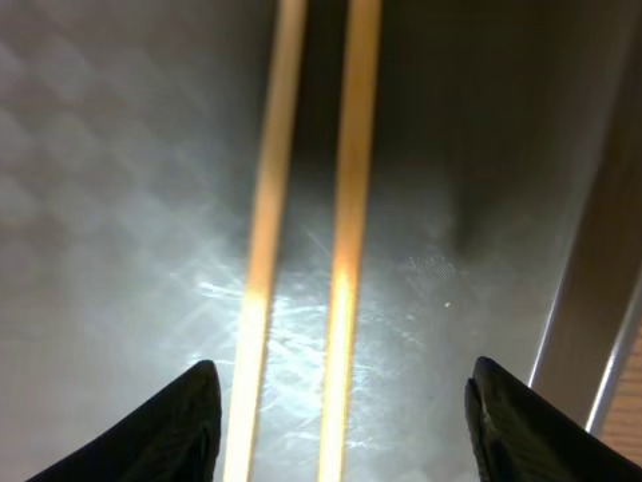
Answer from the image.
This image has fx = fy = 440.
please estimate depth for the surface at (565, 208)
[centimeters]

11.4 cm

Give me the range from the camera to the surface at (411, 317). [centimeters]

12.6 cm

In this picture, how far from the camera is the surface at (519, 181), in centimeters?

11.2 cm

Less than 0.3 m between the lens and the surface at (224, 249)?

yes

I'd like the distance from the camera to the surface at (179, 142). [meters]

0.113 m

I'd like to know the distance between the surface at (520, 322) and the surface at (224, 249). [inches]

3.5 in

